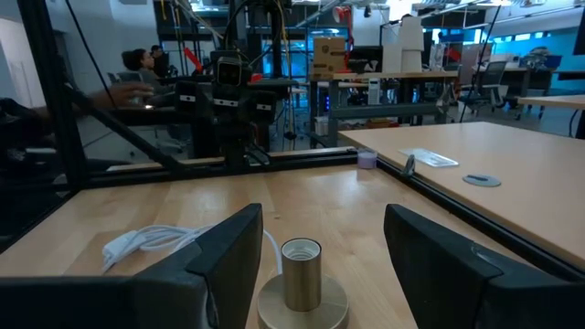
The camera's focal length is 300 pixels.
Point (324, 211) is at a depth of 55.6cm.
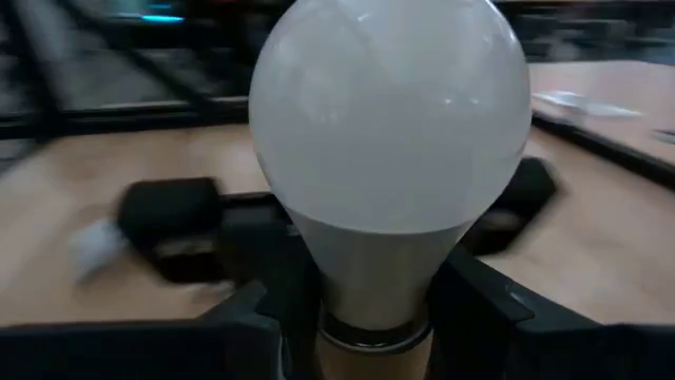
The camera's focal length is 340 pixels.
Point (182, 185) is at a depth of 14.2cm.
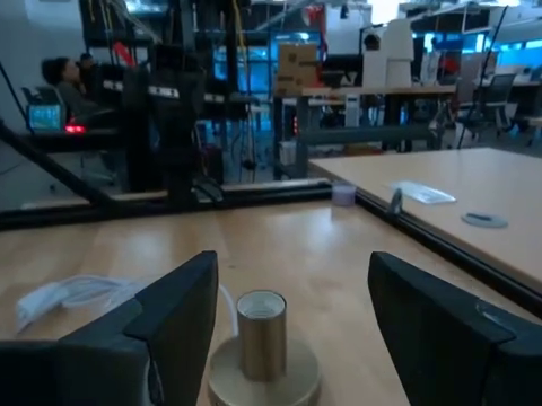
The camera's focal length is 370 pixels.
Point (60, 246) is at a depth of 59.2cm.
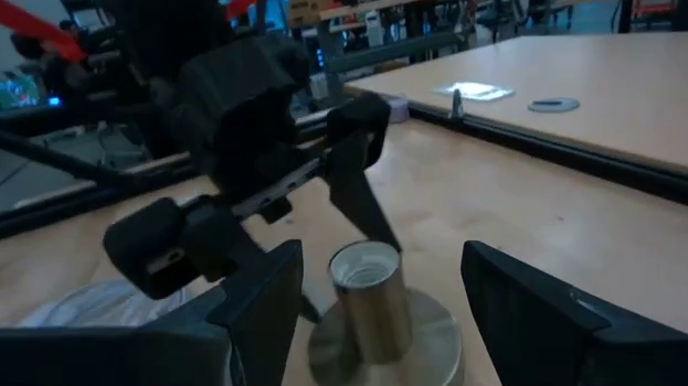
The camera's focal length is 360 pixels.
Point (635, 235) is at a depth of 29.1cm.
